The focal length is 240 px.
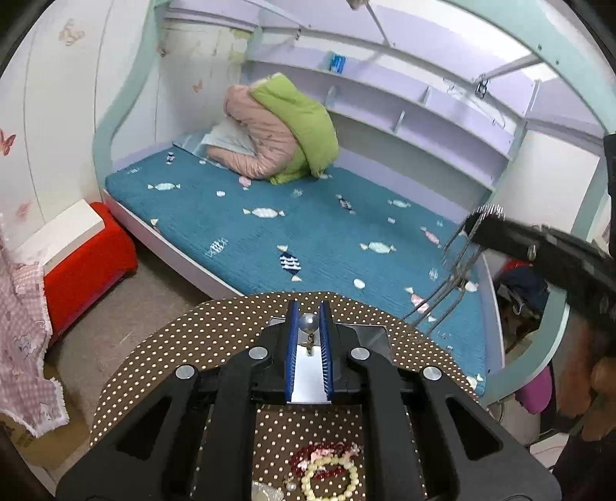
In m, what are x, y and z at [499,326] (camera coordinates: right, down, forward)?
(0.759, 0.310, 0.672)

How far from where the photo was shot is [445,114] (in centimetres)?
107.2

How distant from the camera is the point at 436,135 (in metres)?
1.16

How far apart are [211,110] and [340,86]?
0.89 metres

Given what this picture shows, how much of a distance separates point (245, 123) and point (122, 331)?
119.1 centimetres

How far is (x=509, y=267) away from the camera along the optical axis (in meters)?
1.23

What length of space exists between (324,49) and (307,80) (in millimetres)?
260

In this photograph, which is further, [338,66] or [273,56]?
[273,56]

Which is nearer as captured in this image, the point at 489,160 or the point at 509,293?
the point at 489,160

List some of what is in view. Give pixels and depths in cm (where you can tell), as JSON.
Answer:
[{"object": "cream pearl bracelet", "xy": [330, 481]}, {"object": "brown polka-dot table", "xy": [215, 335], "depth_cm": 27.9}, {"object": "chain", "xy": [450, 277]}, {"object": "small grey pearl", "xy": [308, 323], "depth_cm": 12.3}, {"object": "red bead bracelet", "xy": [330, 452]}]

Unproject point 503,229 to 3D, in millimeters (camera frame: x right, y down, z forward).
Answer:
(93, -9, 84)

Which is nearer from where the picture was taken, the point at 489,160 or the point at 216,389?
the point at 216,389

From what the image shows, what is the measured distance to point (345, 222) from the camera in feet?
3.54

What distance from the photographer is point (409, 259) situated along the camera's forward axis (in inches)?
38.89

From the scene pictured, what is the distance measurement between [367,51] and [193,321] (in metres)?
1.64

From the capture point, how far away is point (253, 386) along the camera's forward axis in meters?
0.07

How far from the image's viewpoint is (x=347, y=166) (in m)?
1.55

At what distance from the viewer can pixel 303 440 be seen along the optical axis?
20.4 centimetres
